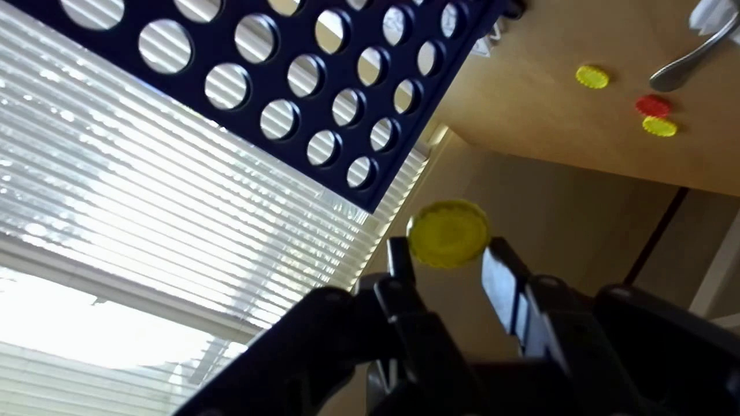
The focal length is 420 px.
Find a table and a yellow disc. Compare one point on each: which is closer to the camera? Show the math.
Table: at (537, 104), depth: about 59.4 cm
Yellow disc: at (449, 233), depth: about 15.4 cm
Depths: 15.4 < 59.4
Closer to the camera: yellow disc
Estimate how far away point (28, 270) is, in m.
0.733
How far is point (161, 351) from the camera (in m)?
0.900
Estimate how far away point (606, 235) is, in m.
1.106
